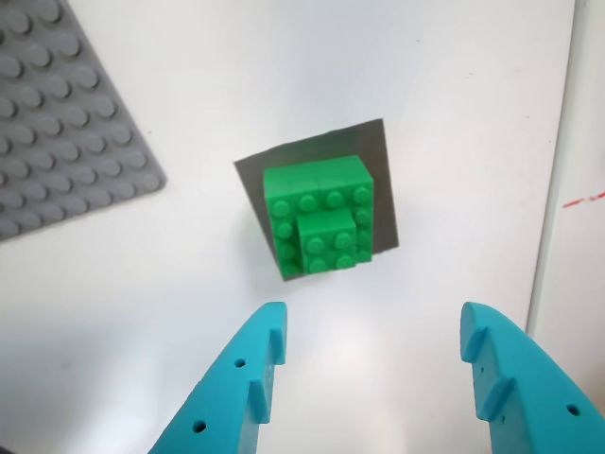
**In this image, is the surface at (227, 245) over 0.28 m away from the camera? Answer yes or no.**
no

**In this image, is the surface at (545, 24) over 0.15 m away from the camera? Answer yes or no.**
no

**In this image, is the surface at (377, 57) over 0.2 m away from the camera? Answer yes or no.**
no

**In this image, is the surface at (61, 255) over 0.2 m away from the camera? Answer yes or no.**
no

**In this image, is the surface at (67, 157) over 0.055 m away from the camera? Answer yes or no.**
yes

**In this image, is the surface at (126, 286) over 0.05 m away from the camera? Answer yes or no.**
yes

